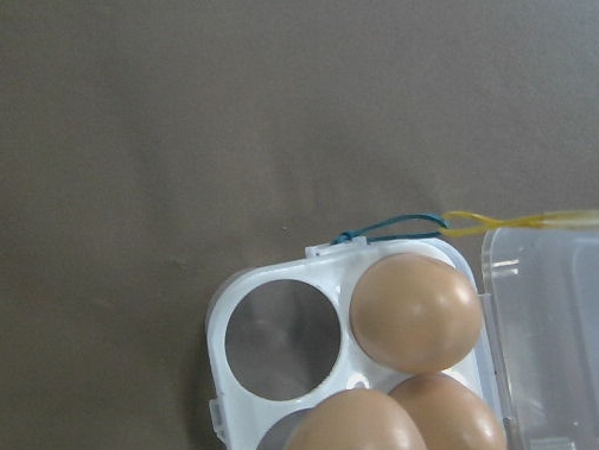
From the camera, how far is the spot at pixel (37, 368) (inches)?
around 8.0 in
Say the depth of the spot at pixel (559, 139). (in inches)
around 10.4 in
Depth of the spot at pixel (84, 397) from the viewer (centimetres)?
around 20.6 cm
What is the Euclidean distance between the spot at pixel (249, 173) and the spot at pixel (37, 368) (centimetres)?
around 10.6 cm
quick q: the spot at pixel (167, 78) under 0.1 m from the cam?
no
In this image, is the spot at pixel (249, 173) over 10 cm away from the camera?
yes
